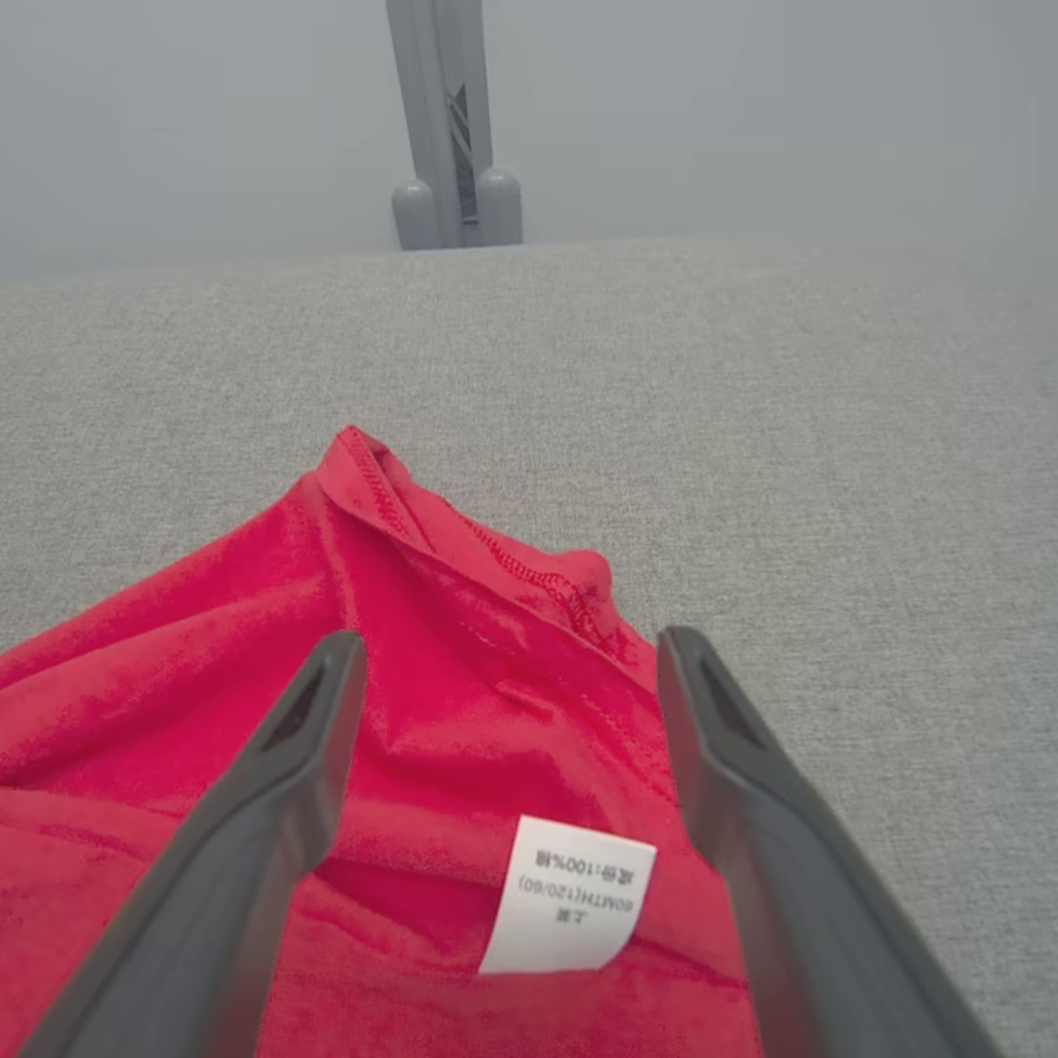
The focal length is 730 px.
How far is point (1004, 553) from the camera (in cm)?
22.0
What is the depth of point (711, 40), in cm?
55.5
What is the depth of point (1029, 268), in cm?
31.4
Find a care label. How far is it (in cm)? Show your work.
Pixel: (569, 892)
Opposite edges: (503, 893), (634, 927)
Size in pixels = sqrt((634 - 503)^2 + (927 - 893)^2) = 135 px
Real size: about 2.6 cm
Depth = focal length * real size / size in pixels = 730 * 2.6 / 135 = 14.1 cm
